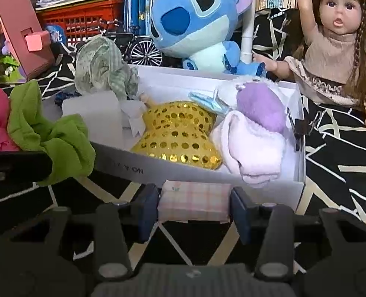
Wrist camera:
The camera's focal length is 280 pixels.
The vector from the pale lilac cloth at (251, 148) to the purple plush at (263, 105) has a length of 0.047 m.
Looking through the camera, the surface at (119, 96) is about 0.320 m away.
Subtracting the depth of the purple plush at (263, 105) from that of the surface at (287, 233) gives -0.174 m.
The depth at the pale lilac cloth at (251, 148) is 0.239 m.
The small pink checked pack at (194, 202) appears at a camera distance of 0.149 m.
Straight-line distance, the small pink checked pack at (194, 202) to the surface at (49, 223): 0.082 m.
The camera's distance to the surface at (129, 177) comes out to 0.247 m.
